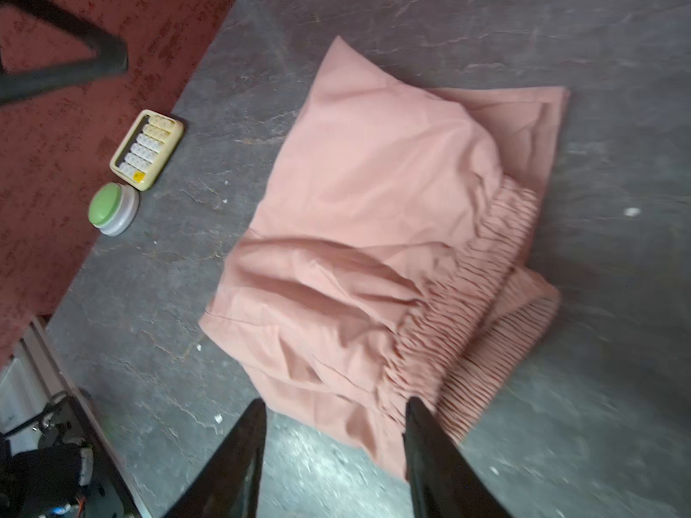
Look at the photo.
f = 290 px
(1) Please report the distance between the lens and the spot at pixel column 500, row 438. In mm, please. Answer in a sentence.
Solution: The range from the camera to the spot at pixel column 500, row 438 is 215 mm.
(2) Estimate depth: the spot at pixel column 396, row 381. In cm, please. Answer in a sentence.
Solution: The z-distance from the camera to the spot at pixel column 396, row 381 is 18.7 cm.
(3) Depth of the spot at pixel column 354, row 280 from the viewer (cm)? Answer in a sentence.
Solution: The estimated depth of the spot at pixel column 354, row 280 from the camera is 22.9 cm.
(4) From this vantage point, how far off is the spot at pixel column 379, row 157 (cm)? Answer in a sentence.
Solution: Along the camera's viewing axis, the spot at pixel column 379, row 157 is 24.6 cm out.
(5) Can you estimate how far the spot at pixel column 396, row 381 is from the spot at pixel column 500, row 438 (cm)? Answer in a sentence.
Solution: The spot at pixel column 396, row 381 lies at a distance from the spot at pixel column 500, row 438 of about 9.6 cm.
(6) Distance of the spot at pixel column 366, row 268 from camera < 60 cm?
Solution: yes
